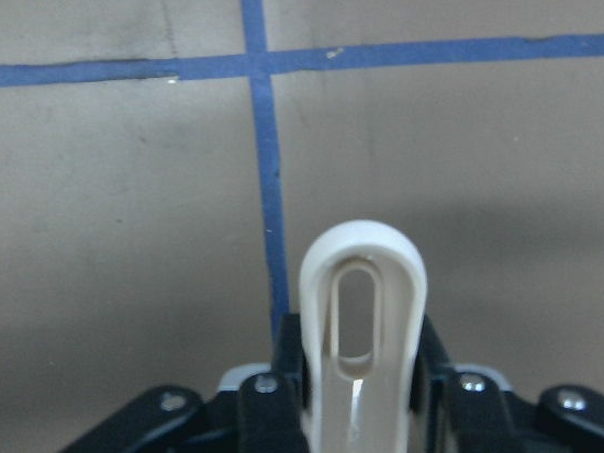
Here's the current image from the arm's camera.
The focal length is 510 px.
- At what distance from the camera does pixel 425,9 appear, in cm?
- In this image, the depth of pixel 425,9 is roughly 23.1 centimetres.
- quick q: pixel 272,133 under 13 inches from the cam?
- Yes
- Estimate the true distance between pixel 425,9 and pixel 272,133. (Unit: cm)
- The estimated distance from pixel 272,133 to pixel 425,9 is 9.0 centimetres.
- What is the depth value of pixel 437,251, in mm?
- The distance between the lens and pixel 437,251 is 246 millimetres.
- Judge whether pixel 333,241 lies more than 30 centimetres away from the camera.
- No
